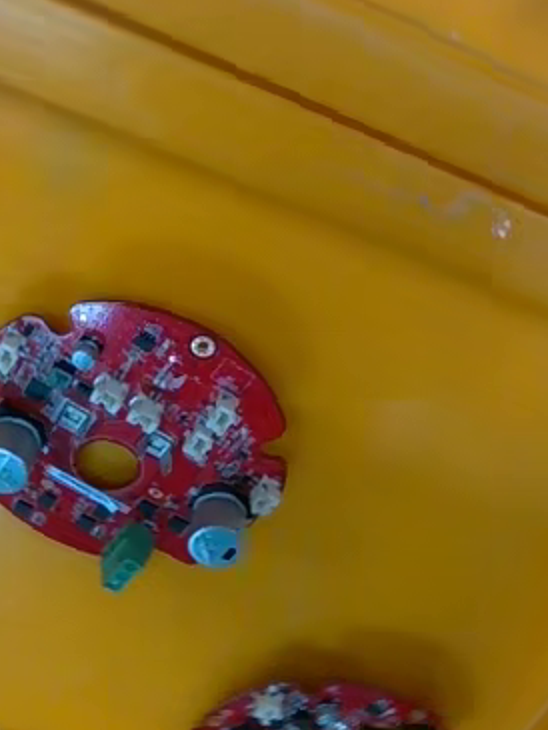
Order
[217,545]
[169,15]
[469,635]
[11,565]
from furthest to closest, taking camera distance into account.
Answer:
[469,635] > [11,565] > [217,545] > [169,15]

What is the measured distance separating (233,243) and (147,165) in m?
0.030

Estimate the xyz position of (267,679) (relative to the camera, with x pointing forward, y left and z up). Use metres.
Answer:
(0.275, 0.003, -0.110)

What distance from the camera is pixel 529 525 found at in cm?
25.4

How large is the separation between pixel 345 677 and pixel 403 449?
0.308 feet

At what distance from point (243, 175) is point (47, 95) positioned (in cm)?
3.5

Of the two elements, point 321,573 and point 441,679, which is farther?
point 441,679

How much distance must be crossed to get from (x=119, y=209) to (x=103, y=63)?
76 mm

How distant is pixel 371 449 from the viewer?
237 mm

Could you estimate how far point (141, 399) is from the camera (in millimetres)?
208

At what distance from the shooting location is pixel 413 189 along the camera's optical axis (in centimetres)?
13.8

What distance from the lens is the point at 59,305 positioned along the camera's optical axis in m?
0.209

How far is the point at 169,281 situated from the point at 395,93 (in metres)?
0.093

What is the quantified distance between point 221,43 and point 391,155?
34mm

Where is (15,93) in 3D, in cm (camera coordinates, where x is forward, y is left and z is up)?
(18.4, 6.2, 6.6)

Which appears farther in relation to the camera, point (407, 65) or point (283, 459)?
point (283, 459)

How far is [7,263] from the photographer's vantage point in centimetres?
20.2

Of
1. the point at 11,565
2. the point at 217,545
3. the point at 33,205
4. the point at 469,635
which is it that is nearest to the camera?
the point at 33,205

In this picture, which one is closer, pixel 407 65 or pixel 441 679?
pixel 407 65

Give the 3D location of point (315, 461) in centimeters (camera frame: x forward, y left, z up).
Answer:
(23.7, -1.2, -2.9)

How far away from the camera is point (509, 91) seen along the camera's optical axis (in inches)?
5.25

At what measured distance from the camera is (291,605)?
0.261 meters

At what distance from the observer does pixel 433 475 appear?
24.3 centimetres
